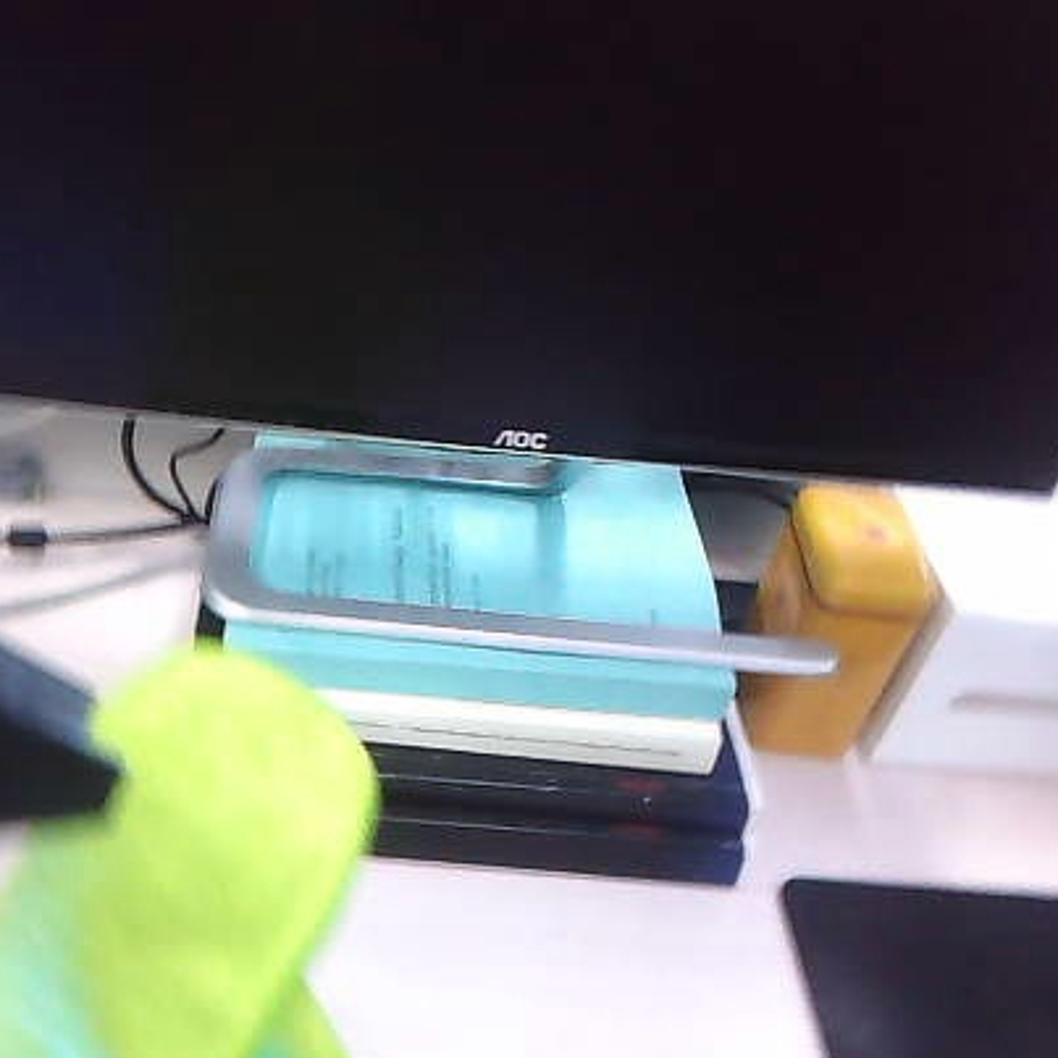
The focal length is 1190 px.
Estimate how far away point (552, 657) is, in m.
0.588
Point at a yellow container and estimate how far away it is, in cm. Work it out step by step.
Position in the image: (851, 584)
Opposite edges: (760, 591), (901, 653)
Span in pixels = √((901 − 760)² + (653 − 591)²) = 154 px
Physical span ≈ 8.5 cm
Distance from the camera = focal length × physical span / span in pixels = 1190 × 8.5 / 154 = 65.7 cm
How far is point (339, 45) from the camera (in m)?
0.437
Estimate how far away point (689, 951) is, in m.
0.586
